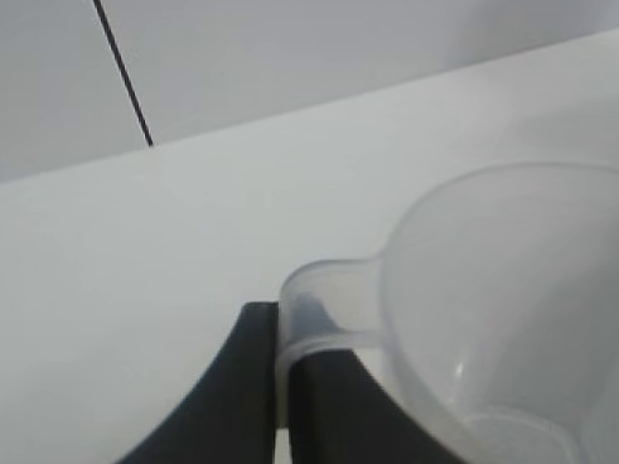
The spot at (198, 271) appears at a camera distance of 0.329 metres.
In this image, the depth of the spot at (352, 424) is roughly 0.081 metres.
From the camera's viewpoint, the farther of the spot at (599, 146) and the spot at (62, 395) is the spot at (599, 146).
